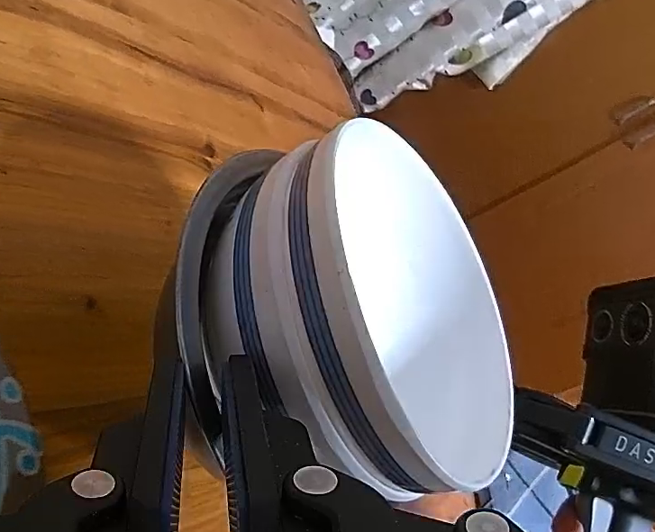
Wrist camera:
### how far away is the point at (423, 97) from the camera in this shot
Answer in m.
Close to 1.17m.

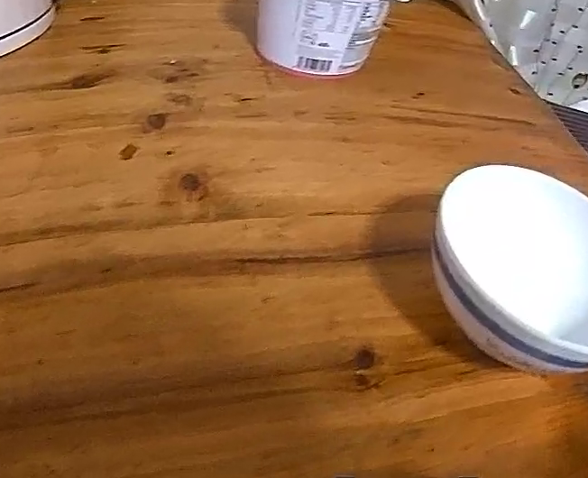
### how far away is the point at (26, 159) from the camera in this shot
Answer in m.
Close to 0.31m.

